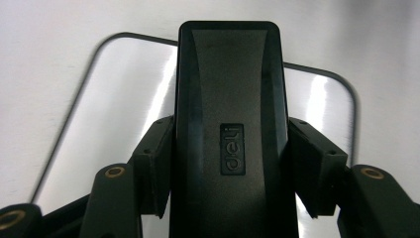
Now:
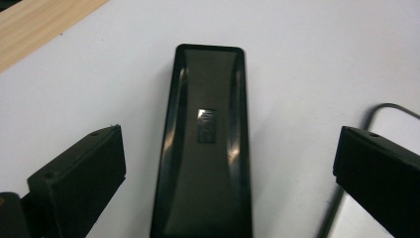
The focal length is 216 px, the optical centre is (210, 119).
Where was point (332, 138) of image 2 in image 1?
[56, 102]
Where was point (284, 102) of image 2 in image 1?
[3, 80]
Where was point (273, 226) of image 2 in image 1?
out of view
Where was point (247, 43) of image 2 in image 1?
out of view
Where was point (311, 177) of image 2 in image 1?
[29, 156]
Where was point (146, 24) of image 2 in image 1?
out of view
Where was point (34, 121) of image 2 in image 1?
out of view
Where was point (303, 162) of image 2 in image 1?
[22, 143]
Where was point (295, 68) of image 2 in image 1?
[19, 33]
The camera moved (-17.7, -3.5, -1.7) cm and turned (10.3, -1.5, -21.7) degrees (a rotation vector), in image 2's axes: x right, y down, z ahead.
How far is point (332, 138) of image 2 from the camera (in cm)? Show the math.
Match in image 1: (56, 102)
Lens distortion: small
With the camera's turn undone = (56, 102) rotated by (-10.3, 1.5, 21.7) degrees = (77, 87)
Disparity in x = 77 - 332 = -255 px
Pixels from centre = 77 - 210 = -133 px
Depth = (focal length × move right - pixels from centre × move ahead) / disparity = (216 × (-17.7) - (-133) × (-1.7)) / (-255) = (-3823.2 - 226.1) / (-255) = -4049.3 / (-255) = 15.9 cm
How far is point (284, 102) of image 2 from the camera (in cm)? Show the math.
Match in image 1: (3, 80)
Lens distortion: small
With the camera's turn undone = (3, 80) rotated by (-10.3, 1.5, 21.7) degrees = (42, 51)
Disparity in x = 42 - 284 = -242 px
Pixels from centre = 42 - 210 = -168 px
Depth = (focal length × move right - pixels from centre × move ahead) / disparity = (216 × (-17.7) - (-168) × (-1.7)) / (-242) = (-3823.2 - 285.6) / (-242) = -4108.8 / (-242) = 17.0 cm
